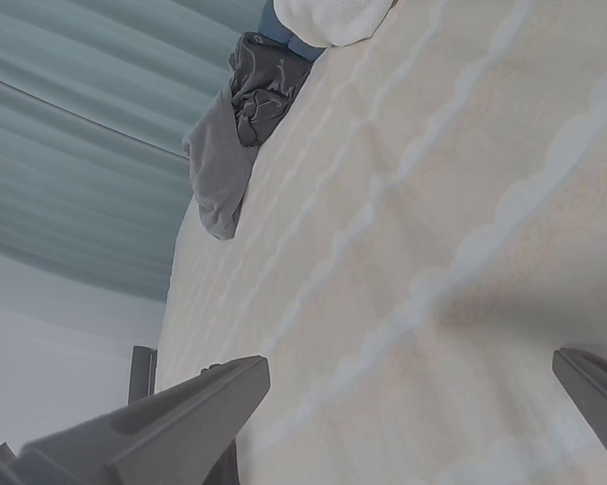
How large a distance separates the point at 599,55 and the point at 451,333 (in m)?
0.131

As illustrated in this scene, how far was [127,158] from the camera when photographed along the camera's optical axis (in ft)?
5.962

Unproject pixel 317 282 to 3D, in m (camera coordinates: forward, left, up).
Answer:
(0.235, -0.009, -0.030)

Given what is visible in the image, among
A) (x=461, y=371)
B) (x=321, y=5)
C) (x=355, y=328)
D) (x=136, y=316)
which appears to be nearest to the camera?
(x=461, y=371)

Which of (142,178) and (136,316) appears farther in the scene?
(136,316)

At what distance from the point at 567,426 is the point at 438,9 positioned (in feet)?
0.834

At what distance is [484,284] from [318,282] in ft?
0.454

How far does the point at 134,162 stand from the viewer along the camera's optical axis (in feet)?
6.043

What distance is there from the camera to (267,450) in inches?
10.18

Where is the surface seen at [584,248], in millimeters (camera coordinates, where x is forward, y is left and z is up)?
(74, -88, -5)

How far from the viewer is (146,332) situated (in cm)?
270.3

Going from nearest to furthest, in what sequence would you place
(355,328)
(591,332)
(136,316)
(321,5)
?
1. (591,332)
2. (355,328)
3. (321,5)
4. (136,316)

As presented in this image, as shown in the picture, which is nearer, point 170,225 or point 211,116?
point 211,116

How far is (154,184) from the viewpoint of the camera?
77.53 inches

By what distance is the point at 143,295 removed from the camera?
2.803 metres

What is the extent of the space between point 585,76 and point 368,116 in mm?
163

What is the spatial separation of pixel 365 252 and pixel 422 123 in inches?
3.33

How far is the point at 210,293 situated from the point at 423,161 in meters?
0.506

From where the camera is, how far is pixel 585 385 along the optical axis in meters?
0.056

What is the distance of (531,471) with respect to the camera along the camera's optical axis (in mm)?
74

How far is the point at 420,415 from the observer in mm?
124

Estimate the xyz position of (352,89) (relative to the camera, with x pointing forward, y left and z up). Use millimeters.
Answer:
(265, -40, 139)

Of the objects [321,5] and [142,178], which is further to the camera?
[142,178]
